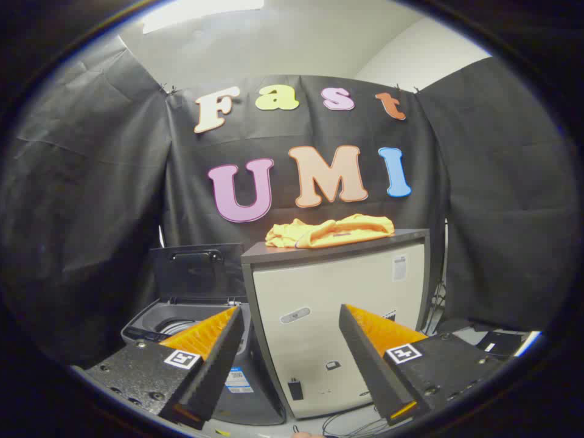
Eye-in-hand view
From the viewpoint of this photo, the spot at pixel x=178, y=134 is 82cm away.
For the spot at pixel x=143, y=311 versus the spot at pixel x=458, y=196, the deeper object is the spot at pixel x=458, y=196.
From where the picture was taken, the spot at pixel x=348, y=225 is about 40cm away.
The depth at the spot at pixel x=257, y=160 is 82cm.
The estimated distance from the spot at pixel x=458, y=196 to the spot at pixel x=406, y=115 is 63cm.
Along the camera's viewing axis, the spot at pixel x=406, y=115 is 91cm out.
The camera sees the spot at pixel x=300, y=252 at a depth of 33cm.
